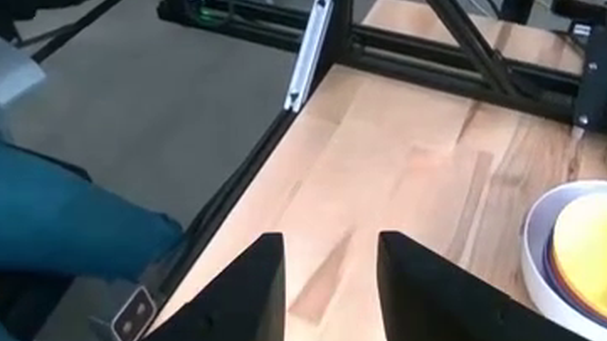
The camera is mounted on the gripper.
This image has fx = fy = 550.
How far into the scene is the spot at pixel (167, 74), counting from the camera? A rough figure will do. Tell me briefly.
2433 millimetres or so.
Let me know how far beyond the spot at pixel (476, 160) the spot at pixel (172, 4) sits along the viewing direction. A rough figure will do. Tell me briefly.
Around 230 millimetres deeper.
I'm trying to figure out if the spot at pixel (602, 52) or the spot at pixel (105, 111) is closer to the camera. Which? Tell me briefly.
The spot at pixel (602, 52) is nearer.
